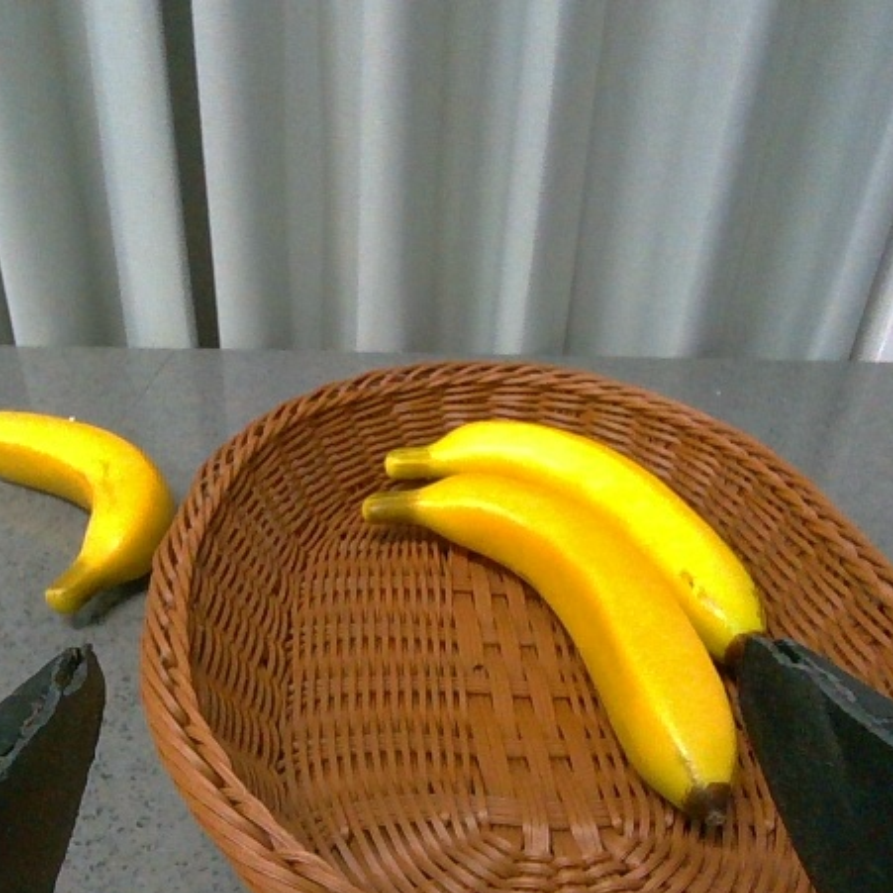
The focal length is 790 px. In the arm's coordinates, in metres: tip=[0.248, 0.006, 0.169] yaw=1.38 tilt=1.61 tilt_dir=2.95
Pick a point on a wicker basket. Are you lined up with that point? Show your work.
Wicker basket: at (379, 723)
Spot straight below the gripper: below the image
Error right in the image ≈ 0.003 m
Error up in the image ≈ 0.131 m
Image right, in the arm's axes = (cos(yaw), sin(yaw)) = (cos(1.38), sin(1.38)) = (0.190, 0.982)
Image up, in the arm's axes = (-sin(yaw), cos(yaw)) = (-0.982, 0.190)
Move = error right × image right + error up × image up = 0.003 × (0.190, 0.982) + 0.131 × (-0.982, 0.190) = (-0.128, 0.028) m
New position = tip + move = (0.248, 0.006) + (-0.128, 0.028) = (0.120, 0.034) m
Length of the move = √((-0.128)² + 0.028²) = 0.131 m
Lined up (within 0.02 m)? 0.131 ≥ 0.02, so no
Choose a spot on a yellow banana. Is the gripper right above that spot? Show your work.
Yellow banana: at (713, 585)
Spot straight below the gripper: below the image
Error right in the image ≈ 0.132 m
Error up in the image ≈ 0.168 m
Image right, in the arm's axes = (cos(yaw), sin(yaw)) = (cos(1.38), sin(1.38)) = (0.190, 0.982)
Image up, in the arm's axes = (-sin(yaw), cos(yaw)) = (-0.982, 0.190)
Move = error right × image right + error up × image up = 0.132 × (0.190, 0.982) + 0.168 × (-0.982, 0.190) = (-0.140, 0.162) m
New position = tip + move = (0.248, 0.006) + (-0.140, 0.162) = (0.108, 0.168) m
Length of the move = √((-0.140)² + 0.162²) = 0.214 m
Lined up (within 0.02 m)? 0.214 ≥ 0.02, so no
